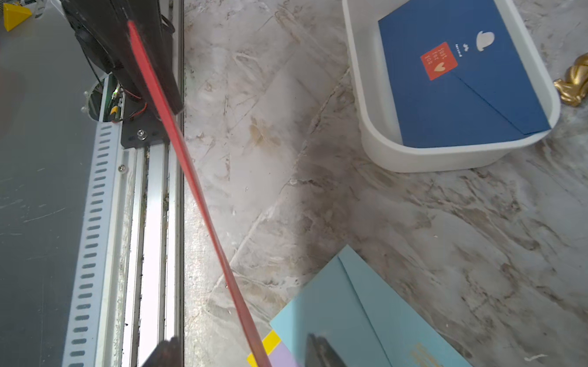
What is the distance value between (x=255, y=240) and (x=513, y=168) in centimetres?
27.7

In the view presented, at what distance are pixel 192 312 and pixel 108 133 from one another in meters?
0.27

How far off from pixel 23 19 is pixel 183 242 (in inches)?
22.83

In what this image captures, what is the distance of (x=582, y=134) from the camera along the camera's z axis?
1.185 feet

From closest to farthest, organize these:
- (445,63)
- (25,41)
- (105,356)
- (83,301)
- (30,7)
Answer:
(105,356), (83,301), (445,63), (25,41), (30,7)

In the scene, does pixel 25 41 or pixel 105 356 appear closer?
pixel 105 356

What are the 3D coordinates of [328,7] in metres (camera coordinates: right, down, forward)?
(0.047, -0.247, 0.461)

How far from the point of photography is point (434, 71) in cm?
36.1

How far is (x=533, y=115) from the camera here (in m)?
0.29

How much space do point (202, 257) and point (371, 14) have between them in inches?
14.77

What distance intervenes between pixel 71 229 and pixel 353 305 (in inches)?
13.54

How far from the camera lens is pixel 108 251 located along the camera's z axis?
0.32 meters

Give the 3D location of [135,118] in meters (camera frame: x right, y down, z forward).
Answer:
(-0.224, -0.086, 0.383)

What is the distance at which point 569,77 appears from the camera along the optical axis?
14.83 inches

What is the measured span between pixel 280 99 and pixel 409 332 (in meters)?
0.28

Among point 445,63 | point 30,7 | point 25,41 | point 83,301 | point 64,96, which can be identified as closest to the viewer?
point 83,301

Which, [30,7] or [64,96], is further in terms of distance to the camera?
[30,7]

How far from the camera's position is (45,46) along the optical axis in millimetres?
470

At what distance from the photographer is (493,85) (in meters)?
0.32

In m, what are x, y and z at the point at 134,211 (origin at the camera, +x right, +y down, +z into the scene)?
(-0.200, 0.033, 0.340)

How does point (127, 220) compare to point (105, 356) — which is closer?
point (105, 356)

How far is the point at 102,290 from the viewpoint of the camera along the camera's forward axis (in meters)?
0.30

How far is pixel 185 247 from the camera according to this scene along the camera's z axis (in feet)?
1.06
